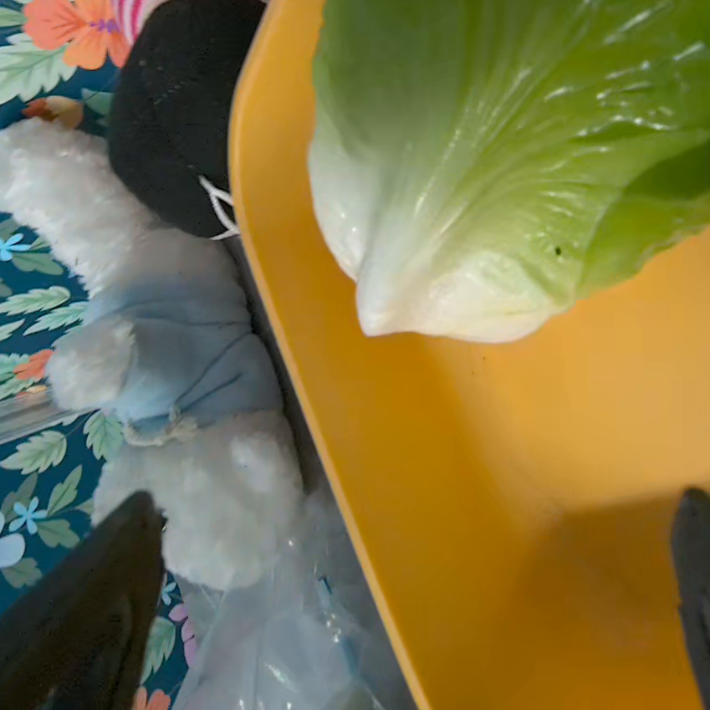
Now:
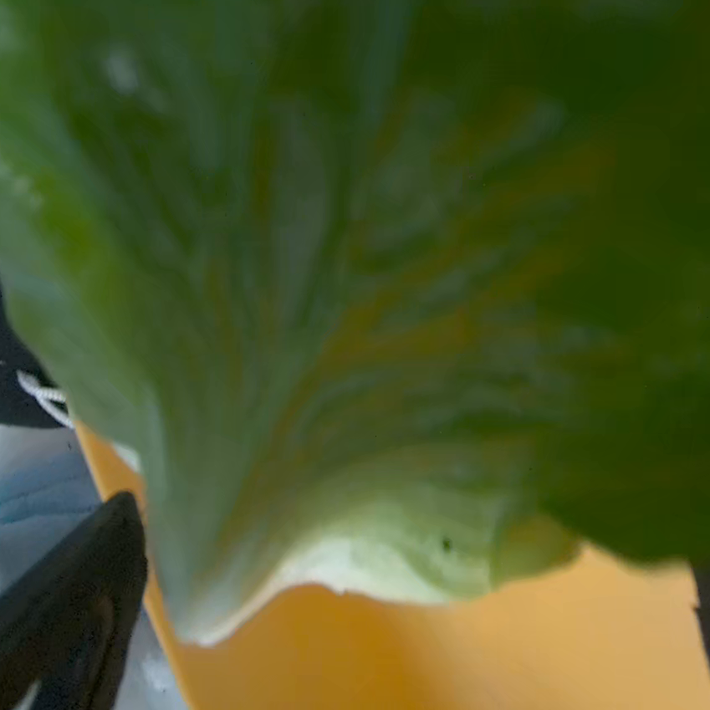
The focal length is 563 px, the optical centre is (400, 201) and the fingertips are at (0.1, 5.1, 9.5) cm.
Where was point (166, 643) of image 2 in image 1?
[300, 371]
